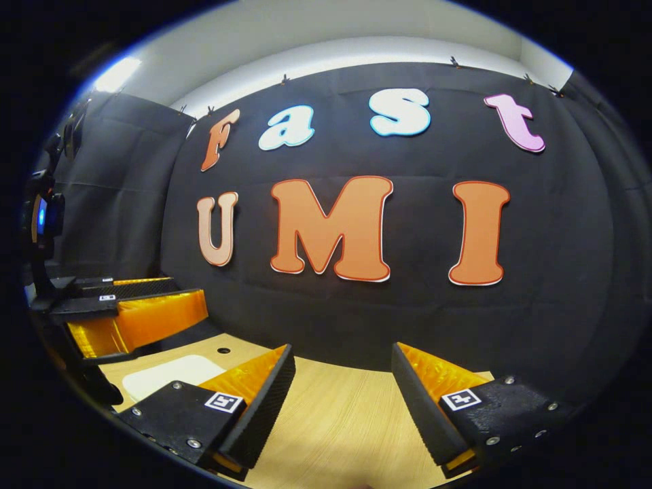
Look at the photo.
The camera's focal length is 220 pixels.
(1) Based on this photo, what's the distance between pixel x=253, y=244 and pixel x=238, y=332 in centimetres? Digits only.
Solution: 41.8
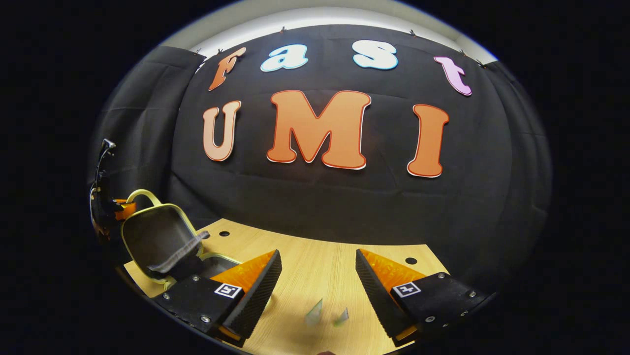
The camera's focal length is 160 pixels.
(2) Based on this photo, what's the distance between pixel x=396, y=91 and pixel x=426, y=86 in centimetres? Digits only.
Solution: 14.4
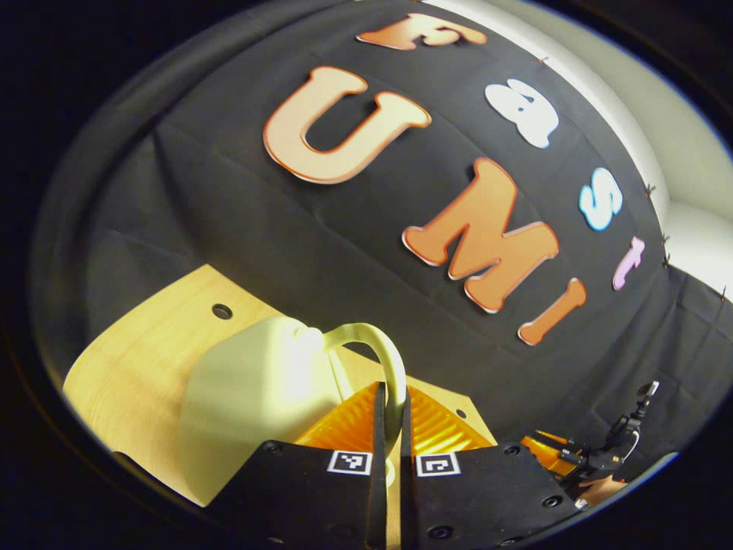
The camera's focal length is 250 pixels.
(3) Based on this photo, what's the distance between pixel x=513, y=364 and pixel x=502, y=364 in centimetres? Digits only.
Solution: 4.9
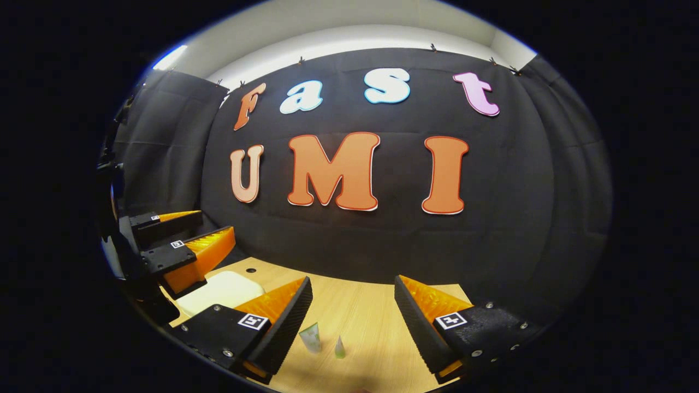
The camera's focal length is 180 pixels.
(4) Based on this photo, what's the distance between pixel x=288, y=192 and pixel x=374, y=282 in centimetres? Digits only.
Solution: 54.8
